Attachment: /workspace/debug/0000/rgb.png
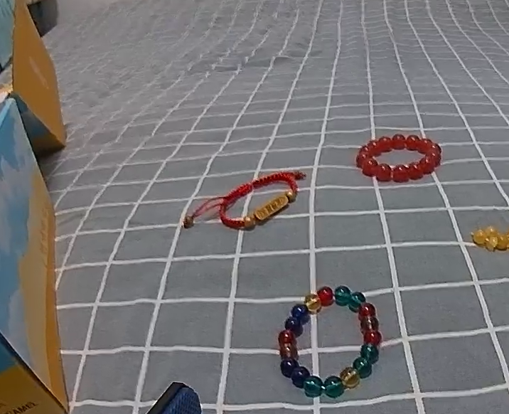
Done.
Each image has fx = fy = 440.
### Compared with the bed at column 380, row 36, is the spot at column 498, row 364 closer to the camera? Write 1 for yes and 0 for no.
1

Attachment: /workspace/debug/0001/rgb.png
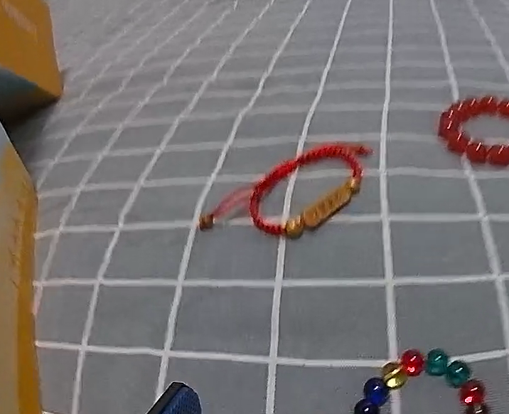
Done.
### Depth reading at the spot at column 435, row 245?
Approximately 19.4 cm.

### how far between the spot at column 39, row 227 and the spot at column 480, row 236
About 27.4 cm apart.

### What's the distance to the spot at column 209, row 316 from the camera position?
About 19.6 cm from the camera.

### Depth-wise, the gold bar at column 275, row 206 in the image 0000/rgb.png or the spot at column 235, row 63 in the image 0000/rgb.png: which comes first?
The nearer one is the gold bar at column 275, row 206 in the image 0000/rgb.png.

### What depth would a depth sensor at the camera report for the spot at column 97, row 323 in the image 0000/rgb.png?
27.4 cm from the camera.

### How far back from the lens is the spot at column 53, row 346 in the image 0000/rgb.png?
I'd estimate 25.4 cm.

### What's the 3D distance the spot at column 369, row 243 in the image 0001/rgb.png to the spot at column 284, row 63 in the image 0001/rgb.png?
Roughly 22.9 cm.

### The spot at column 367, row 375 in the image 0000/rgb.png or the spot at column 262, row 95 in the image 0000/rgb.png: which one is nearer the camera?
The spot at column 367, row 375 in the image 0000/rgb.png is the nearer one.

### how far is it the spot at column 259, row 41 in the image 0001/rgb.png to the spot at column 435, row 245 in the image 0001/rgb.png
Approximately 31.0 cm.

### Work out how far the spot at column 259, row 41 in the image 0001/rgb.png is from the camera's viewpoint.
The camera is 42.7 cm from the spot at column 259, row 41 in the image 0001/rgb.png.

